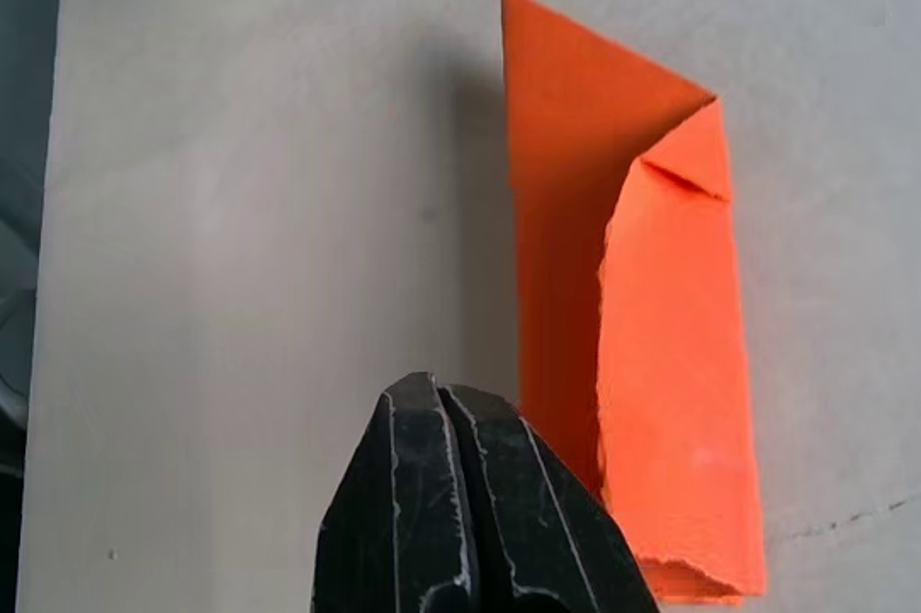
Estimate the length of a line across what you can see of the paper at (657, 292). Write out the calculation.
True size ≈ 4.8 cm
Endpoints: (518, 305), (737, 285)
Apparent size = √((737 − 518)² + (305 − 285)²) = 220 px
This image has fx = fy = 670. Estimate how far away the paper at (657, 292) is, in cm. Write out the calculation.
Depth = focal length × true size / apparent size = 670 × 4.8 / 220 = 14.6 cm
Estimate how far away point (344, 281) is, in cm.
16.9
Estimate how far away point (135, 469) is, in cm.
16.0
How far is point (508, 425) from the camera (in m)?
0.075
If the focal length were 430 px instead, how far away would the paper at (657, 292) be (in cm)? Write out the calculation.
Depth = focal length × true size / apparent size = 430 × 4.8 / 220 = 9.4 cm
